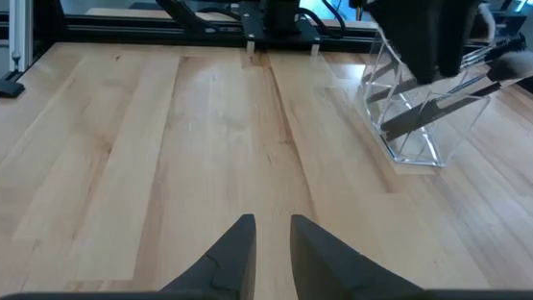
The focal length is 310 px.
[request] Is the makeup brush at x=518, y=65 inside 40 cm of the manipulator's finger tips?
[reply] Yes.
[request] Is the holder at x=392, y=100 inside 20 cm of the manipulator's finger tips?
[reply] No.
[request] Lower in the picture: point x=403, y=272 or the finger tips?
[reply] Point x=403, y=272.
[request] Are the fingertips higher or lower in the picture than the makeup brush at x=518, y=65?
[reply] Lower.
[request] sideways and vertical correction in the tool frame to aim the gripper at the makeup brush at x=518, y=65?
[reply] 21.6 cm to the right, 5.0 cm up.
